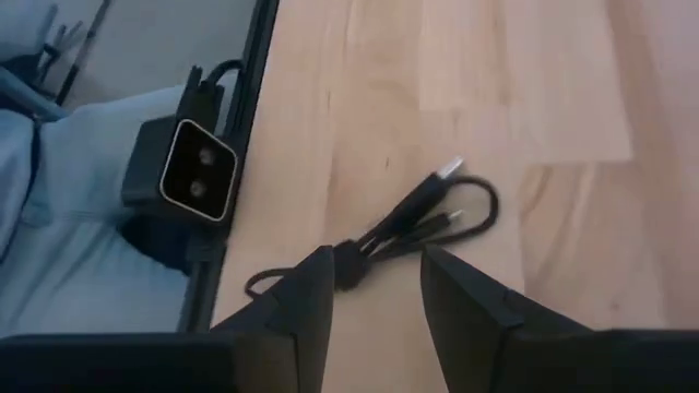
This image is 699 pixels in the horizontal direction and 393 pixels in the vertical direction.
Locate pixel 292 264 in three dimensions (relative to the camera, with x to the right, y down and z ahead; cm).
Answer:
(-2.8, 3.3, 18.2)

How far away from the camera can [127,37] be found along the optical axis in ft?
6.192

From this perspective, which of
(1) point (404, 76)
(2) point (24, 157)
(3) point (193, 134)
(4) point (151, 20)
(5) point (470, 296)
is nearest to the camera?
(5) point (470, 296)

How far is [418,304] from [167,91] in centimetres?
66.1

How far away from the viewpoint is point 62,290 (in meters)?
0.503

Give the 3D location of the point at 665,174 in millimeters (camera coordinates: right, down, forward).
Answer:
(131, -10, 145)

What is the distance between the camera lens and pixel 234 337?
0.035m

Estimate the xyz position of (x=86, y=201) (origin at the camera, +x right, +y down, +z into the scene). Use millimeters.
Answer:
(-411, 3, 557)

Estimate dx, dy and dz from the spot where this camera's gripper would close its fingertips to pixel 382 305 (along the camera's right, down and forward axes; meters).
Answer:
(0.006, 0.030, 0.052)

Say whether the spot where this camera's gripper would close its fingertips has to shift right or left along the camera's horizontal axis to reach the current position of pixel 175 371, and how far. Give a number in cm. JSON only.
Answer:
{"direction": "left", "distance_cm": 2.8}

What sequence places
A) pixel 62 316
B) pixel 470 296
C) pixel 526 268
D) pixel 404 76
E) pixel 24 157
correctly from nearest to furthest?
pixel 470 296, pixel 526 268, pixel 404 76, pixel 62 316, pixel 24 157

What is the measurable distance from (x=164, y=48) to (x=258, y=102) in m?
1.862

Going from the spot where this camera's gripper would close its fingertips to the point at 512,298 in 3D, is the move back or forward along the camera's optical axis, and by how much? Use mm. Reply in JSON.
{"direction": "back", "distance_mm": 37}

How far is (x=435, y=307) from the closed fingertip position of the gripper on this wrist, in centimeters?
2.3

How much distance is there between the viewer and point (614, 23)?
6.85 inches

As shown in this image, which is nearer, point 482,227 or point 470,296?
point 470,296

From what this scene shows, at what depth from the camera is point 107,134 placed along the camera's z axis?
22.84 inches

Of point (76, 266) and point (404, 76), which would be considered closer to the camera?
point (404, 76)

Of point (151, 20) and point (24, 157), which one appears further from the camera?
point (151, 20)

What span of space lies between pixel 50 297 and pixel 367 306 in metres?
0.550

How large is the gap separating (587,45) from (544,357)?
18.2 centimetres

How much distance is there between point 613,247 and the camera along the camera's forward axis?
0.464 feet

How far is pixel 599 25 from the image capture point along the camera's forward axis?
176 millimetres

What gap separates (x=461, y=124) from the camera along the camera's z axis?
0.592ft

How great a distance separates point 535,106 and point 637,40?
55 millimetres

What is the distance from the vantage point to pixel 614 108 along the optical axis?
160 mm

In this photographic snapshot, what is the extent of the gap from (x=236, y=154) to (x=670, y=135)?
210mm
